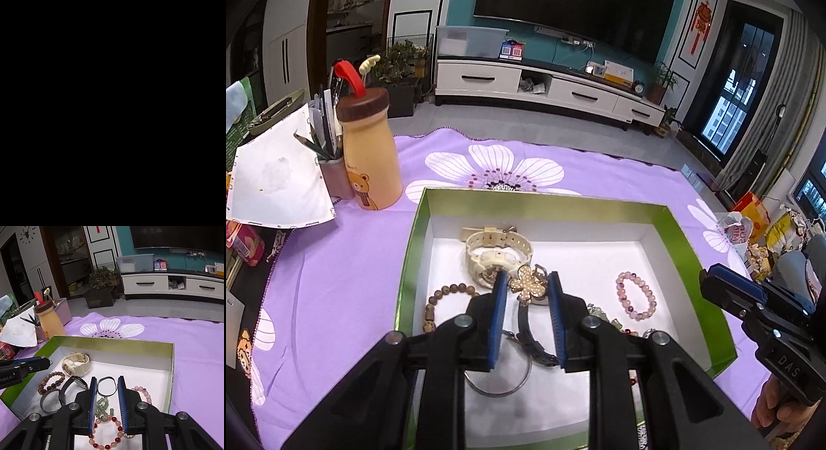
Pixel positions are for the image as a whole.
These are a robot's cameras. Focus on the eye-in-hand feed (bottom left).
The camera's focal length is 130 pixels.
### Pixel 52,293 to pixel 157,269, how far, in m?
approximately 2.102 m

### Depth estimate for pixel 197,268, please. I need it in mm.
approximately 1439 mm

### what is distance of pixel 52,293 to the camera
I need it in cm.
approximately 253.0 cm

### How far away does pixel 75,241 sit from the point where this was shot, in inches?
approximately 123.1 in

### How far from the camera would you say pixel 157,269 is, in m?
approximately 1.506 m

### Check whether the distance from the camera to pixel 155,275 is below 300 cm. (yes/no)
yes

